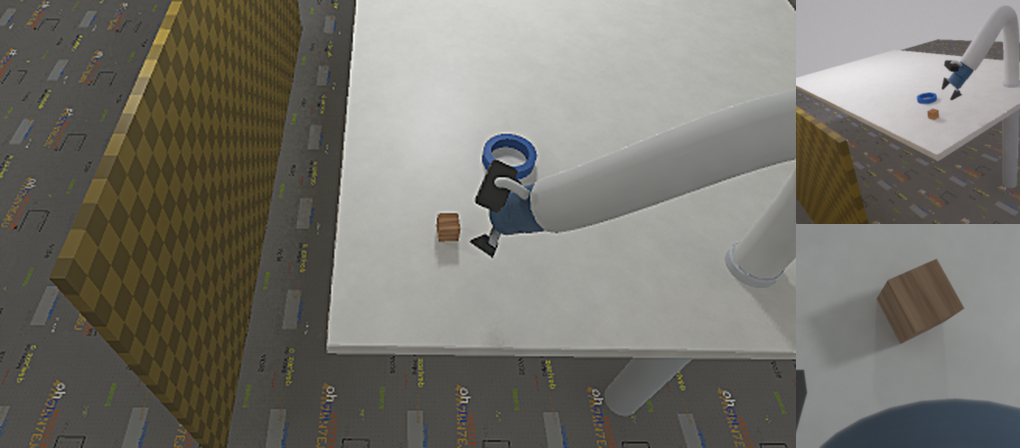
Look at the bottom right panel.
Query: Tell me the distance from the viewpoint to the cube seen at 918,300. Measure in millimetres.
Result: About 209 millimeters
